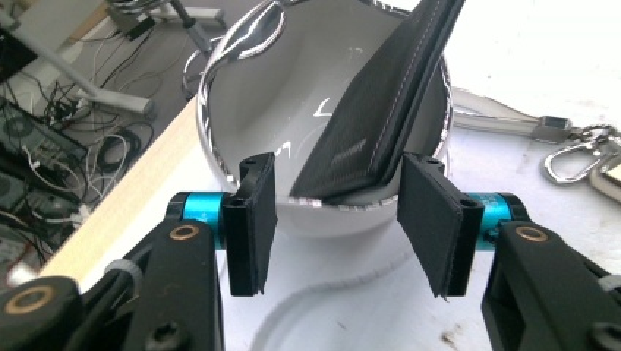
nearer the camera, the leaning black wallet at column 381, row 110 or the bowl at column 242, row 94: The leaning black wallet.
the spot at pixel column 459, row 46 vs the spot at pixel column 0, row 173 closest: The spot at pixel column 459, row 46.
line length the bowl at column 242, row 94 to the leaning black wallet at column 381, row 110: 9.8 centimeters.
the spot at pixel column 16, row 237 camera range: 112.9 centimeters.
the spot at pixel column 154, row 187 distance to camera: 29.8 centimeters.
nearer the camera, the spot at pixel column 588, row 35 or the spot at pixel column 372, row 152: The spot at pixel column 372, row 152.
camera range to the spot at pixel column 589, row 256: 17.1 centimeters.
